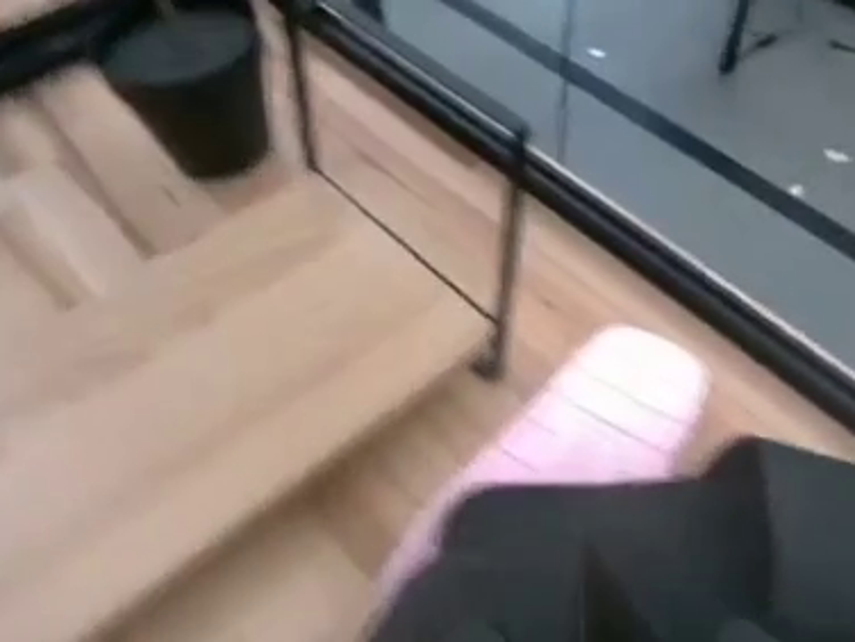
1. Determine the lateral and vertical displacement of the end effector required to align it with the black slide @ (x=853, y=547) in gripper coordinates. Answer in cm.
13.4 centimetres to the right / 10.9 centimetres down
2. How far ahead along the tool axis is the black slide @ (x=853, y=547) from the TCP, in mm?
179 millimetres
